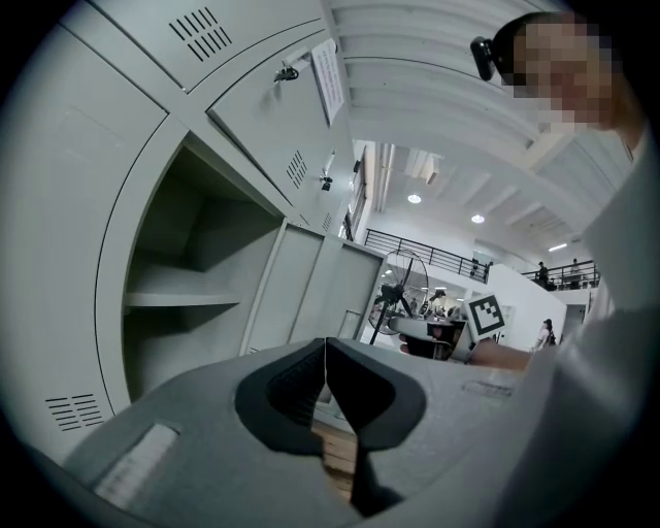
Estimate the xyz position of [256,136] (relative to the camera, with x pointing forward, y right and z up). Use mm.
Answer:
(181, -107, 185)

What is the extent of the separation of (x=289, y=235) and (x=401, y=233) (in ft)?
20.457

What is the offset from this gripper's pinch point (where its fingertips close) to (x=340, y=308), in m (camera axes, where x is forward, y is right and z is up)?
(0.240, 0.020, -0.056)

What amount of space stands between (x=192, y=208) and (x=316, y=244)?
0.468 metres

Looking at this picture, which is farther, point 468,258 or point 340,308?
point 468,258

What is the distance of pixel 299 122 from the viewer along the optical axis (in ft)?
0.813

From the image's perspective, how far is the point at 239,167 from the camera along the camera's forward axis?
0.186 meters

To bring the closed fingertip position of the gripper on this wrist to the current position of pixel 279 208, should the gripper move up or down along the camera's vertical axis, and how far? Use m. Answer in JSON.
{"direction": "up", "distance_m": 0.163}

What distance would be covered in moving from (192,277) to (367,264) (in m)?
0.434

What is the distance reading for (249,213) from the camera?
0.380 m

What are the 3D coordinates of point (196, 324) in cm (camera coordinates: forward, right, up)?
(36.7, -39.8, -18.9)

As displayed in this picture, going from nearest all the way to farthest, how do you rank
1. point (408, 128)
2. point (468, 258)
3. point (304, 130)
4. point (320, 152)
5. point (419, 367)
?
point (419, 367), point (304, 130), point (320, 152), point (408, 128), point (468, 258)

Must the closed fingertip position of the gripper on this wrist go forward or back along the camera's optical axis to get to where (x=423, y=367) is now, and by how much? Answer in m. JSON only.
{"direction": "back", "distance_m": 0.049}

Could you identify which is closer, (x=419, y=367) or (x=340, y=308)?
(x=419, y=367)

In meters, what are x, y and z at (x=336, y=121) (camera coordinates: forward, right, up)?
(0.383, 0.025, 0.434)

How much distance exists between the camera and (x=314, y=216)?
0.468 meters

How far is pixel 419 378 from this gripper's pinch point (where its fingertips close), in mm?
65

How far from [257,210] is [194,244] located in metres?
0.274

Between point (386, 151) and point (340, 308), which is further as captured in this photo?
point (386, 151)

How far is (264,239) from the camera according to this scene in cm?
35.8

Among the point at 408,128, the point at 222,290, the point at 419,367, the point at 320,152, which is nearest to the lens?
the point at 419,367

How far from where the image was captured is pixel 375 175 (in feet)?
14.667

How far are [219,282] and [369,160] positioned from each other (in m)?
4.769

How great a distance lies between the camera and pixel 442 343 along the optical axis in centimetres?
20.8

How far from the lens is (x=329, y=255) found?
1.120 ft

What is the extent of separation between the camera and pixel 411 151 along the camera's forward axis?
3221 millimetres

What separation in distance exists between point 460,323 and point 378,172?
5322mm
